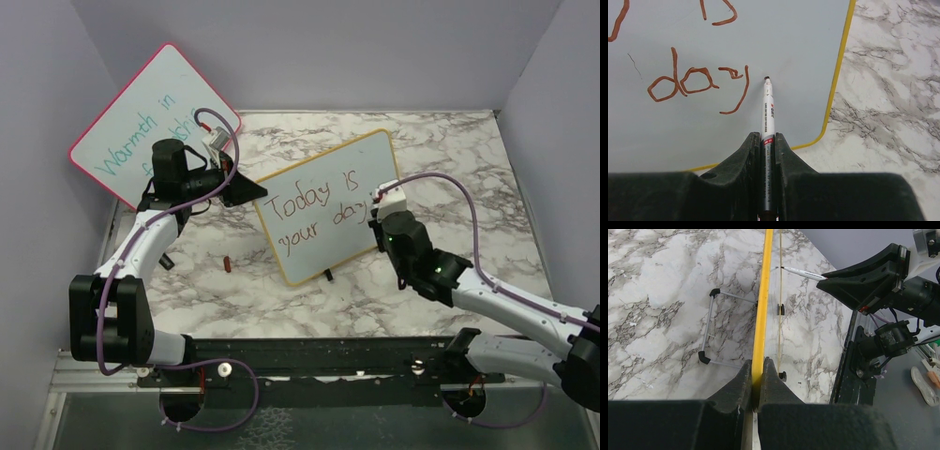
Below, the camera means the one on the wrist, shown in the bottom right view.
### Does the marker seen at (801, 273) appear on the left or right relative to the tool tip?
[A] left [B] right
B

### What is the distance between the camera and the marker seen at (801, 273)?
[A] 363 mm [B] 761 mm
A

